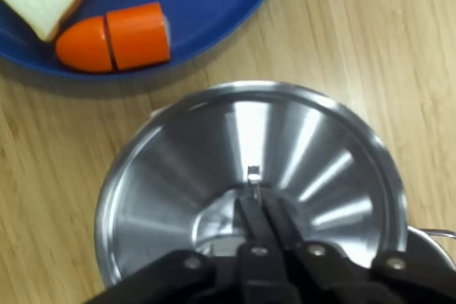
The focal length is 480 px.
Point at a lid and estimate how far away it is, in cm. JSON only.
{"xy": [263, 133], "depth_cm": 17.5}
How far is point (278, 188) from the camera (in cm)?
17.7
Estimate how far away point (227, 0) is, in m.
0.291
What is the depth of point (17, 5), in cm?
26.7
